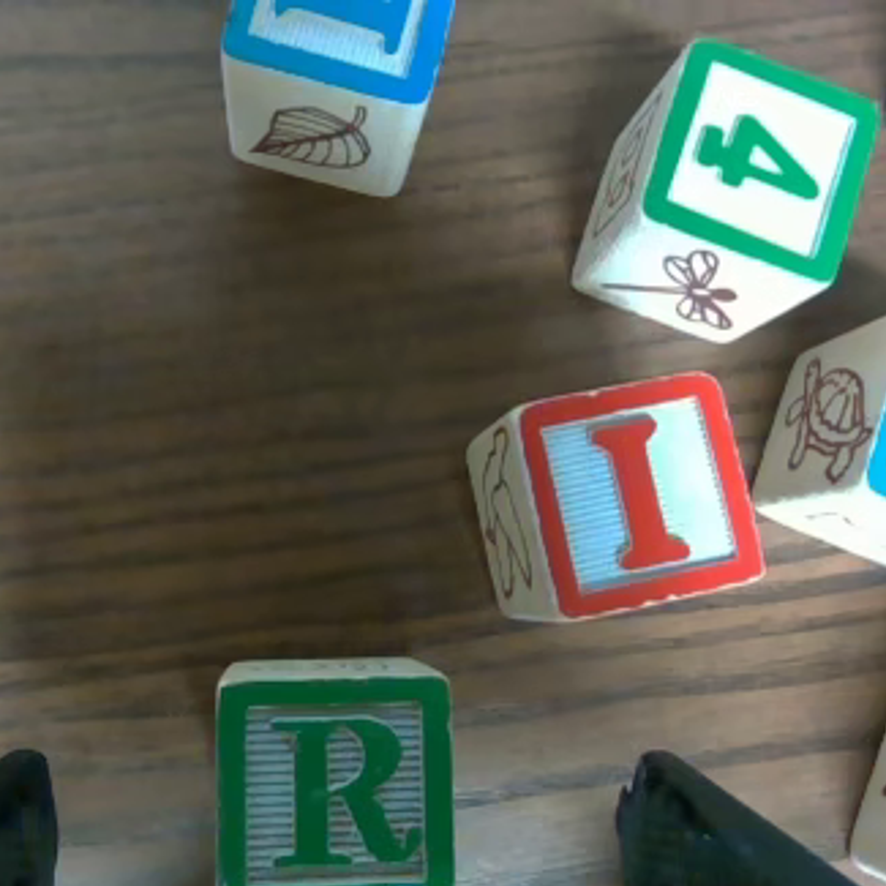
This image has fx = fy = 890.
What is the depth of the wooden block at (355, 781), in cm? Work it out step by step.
Actual size ≈ 2.9 cm
Edges: (219, 785), (450, 779)
Size in the image = sqrt((450 - 219)^2 + (785 - 779)^2) = 231 px
Depth = focal length * actual size / size in the image = 890 * 2.9 / 231 = 11.2 cm
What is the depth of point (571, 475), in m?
0.118
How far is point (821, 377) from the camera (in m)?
0.140
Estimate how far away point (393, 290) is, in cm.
15.0
